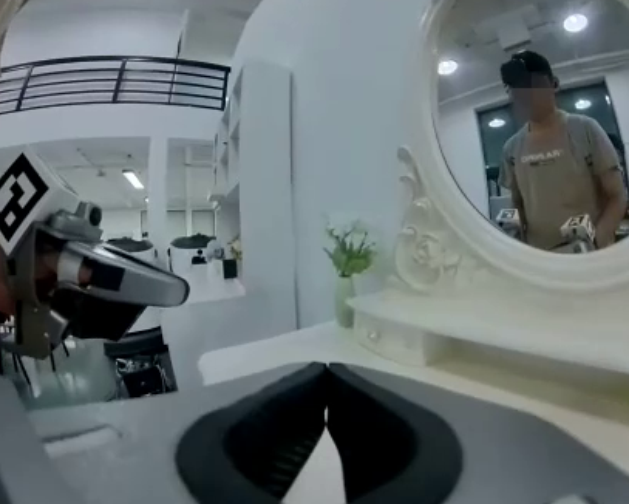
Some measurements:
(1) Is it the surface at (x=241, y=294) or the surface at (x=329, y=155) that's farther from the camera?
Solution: the surface at (x=241, y=294)
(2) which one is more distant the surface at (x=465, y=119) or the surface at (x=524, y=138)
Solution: the surface at (x=465, y=119)
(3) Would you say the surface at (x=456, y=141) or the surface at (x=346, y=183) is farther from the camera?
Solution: the surface at (x=346, y=183)
